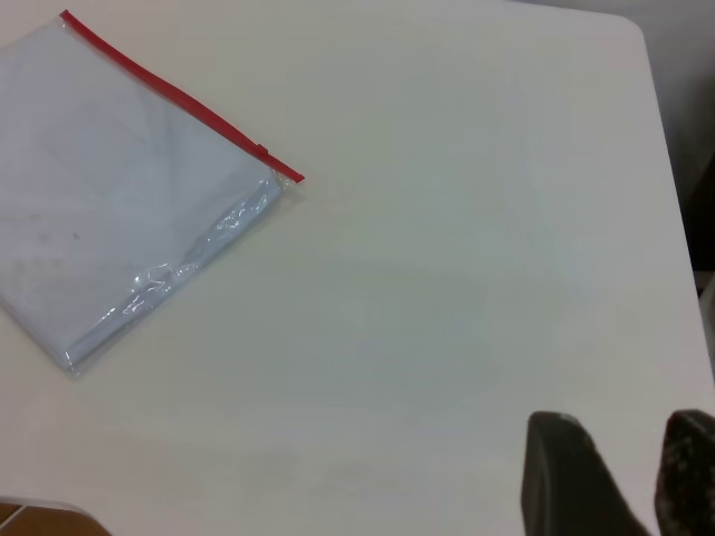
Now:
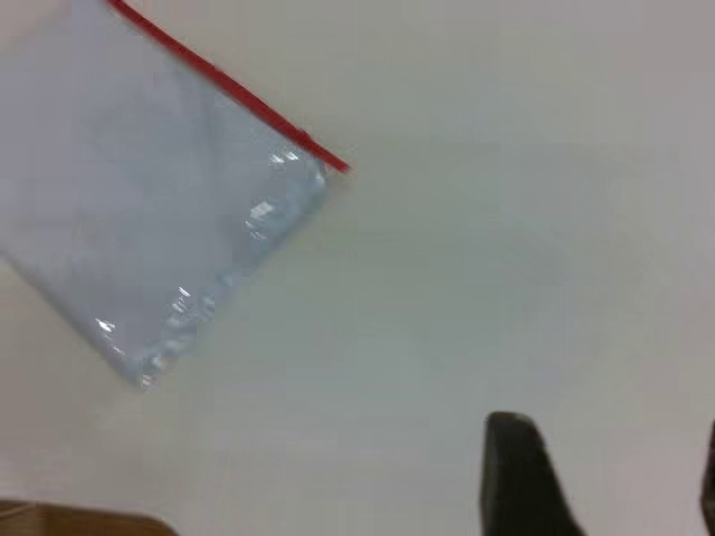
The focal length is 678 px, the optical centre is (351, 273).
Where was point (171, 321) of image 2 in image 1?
[113, 309]
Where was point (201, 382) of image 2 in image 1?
[140, 370]
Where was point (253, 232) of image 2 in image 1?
[204, 233]
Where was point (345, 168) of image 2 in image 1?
[300, 178]
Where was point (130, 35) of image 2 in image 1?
[99, 57]
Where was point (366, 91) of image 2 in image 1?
[323, 117]
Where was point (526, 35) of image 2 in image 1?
[471, 81]
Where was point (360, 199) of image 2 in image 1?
[312, 208]
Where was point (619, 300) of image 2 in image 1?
[558, 308]
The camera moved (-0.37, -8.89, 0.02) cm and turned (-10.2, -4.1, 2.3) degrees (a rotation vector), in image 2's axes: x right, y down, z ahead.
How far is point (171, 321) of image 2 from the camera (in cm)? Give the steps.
In image 1: (113, 309)
Lens distortion: small
With the camera's turn undone = (113, 309) rotated by (10.2, 4.1, -2.3) degrees = (164, 197)
Disparity in y = 197 - 321 = -124 px
Pixels from centre = 197 - 273 = -76 px
Depth = (focal length × move down - pixels from centre × move ahead) / disparity = (678 × (-8.89) - (-76) × 0.02) / (-124) = (-6027.42 - (-1.52)) / (-124) = -6025.9 / (-124) = 48.6 cm
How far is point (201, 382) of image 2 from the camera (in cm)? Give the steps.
In image 1: (140, 370)
Lens distortion: small
With the camera's turn undone = (140, 370) rotated by (10.2, 4.1, -2.3) degrees = (196, 255)
Disparity in y = 255 - 382 = -127 px
Pixels from centre = 255 - 273 = -18 px
Depth = (focal length × move down - pixels from centre × move ahead) / disparity = (678 × (-8.89) - (-18) × 0.02) / (-127) = (-6027.42 - (-0.36)) / (-127) = -6027.06 / (-127) = 47.5 cm
